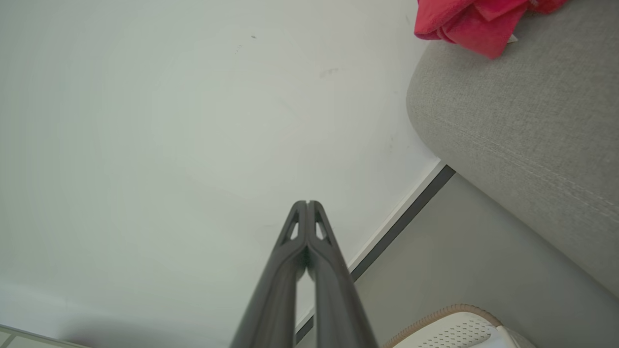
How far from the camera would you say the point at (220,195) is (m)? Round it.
Close to 0.63 meters.
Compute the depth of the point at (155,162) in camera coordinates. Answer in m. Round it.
The point at (155,162) sits about 0.58 meters away.
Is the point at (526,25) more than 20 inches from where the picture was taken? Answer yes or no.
no
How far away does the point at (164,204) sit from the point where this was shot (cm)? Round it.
62 centimeters from the camera.
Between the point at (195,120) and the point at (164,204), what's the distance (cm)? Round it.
approx 25 centimeters
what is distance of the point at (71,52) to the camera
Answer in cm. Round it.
About 47 centimeters from the camera.
